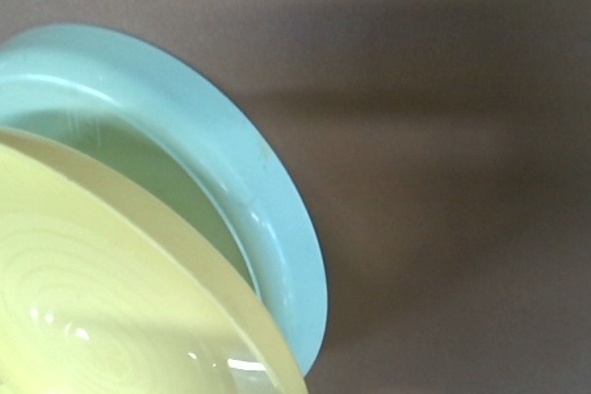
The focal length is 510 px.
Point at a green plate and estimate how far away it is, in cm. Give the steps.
Pixel: (240, 196)
Opposite edges: (3, 47), (324, 275)
Size in pixels = sqrt((324 - 3)^2 + (275 - 47)^2) = 394 px
Physical size: about 13.8 cm
Distance from the camera = focal length * physical size / size in pixels = 510 * 13.8 / 394 = 17.9 cm
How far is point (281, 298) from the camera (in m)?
0.176
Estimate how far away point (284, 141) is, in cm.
16.7
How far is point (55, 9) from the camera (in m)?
0.173
